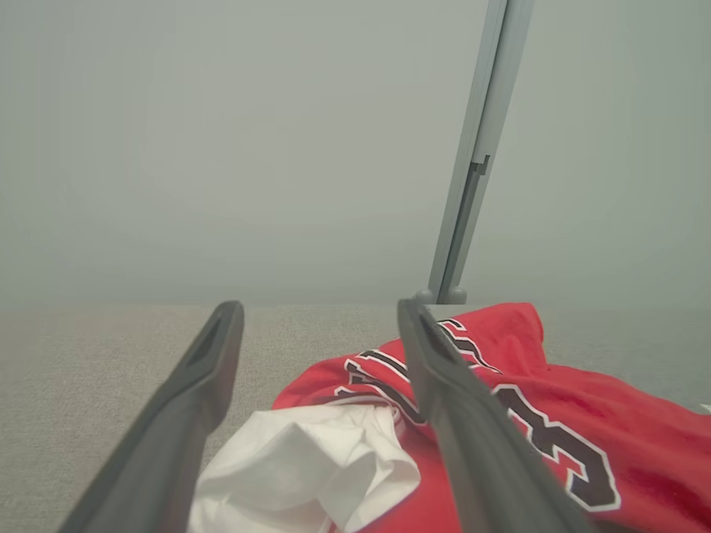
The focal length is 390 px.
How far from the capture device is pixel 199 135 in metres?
0.58

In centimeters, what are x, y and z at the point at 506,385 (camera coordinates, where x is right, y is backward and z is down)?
(8.9, -23.3, 7.1)

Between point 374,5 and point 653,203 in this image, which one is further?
point 653,203

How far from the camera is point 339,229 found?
0.69 metres

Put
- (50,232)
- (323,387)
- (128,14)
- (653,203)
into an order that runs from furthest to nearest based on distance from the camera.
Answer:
(653,203), (50,232), (128,14), (323,387)

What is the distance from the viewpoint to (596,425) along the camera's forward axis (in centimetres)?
22.8

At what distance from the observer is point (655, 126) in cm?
72.2

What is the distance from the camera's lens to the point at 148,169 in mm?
584

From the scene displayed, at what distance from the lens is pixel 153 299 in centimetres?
67.0

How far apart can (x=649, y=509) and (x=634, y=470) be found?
20mm

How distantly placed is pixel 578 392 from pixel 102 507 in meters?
0.27

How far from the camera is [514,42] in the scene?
62.7cm

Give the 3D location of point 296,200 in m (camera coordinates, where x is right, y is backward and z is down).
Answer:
(-0.101, -0.653, -0.111)

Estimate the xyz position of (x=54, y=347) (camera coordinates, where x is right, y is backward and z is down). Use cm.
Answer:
(-26.9, -31.9, 7.2)

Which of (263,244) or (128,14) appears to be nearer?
(128,14)

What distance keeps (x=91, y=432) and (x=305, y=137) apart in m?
0.50

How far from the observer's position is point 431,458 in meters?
0.20

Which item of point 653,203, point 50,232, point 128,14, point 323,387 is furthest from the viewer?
point 653,203

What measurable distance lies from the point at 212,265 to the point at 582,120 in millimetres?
692

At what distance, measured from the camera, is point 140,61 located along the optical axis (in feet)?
1.72

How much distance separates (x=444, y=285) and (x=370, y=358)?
0.60 meters

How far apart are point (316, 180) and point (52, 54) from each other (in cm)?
40.7

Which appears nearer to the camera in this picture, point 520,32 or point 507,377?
point 507,377
